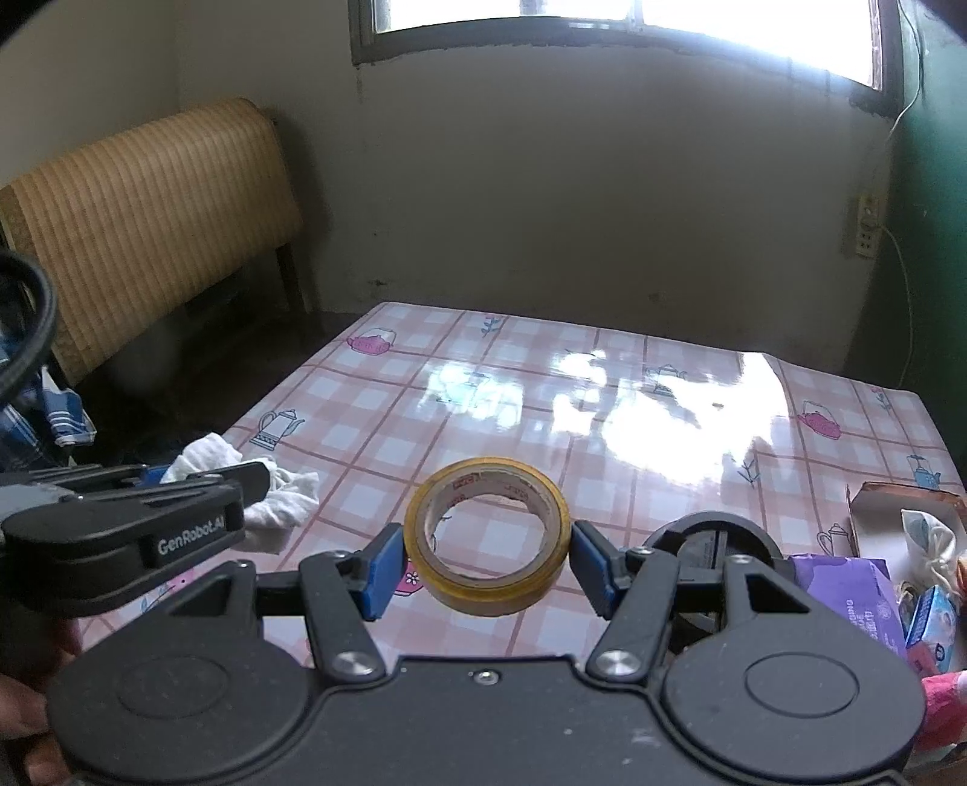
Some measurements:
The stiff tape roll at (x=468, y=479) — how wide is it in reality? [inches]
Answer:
That'd be about 1.8 inches.
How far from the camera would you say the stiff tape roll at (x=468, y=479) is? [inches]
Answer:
Maybe 5.1 inches.
